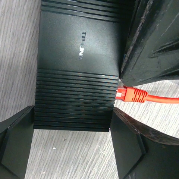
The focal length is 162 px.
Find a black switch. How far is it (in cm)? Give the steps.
Location: (76, 56)
Edge pixels: (37, 62), (119, 66)
Span in pixels = sqrt((119 - 37)^2 + (66 - 62)^2) = 82 px
True span ≈ 6.1 cm
Distance from the camera = focal length * true span / span in pixels = 162 * 6.1 / 82 = 12.1 cm
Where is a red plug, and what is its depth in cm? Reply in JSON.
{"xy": [130, 94], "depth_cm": 14.4}
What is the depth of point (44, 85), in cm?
12.0
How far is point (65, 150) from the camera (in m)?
0.174
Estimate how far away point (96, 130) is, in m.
0.137
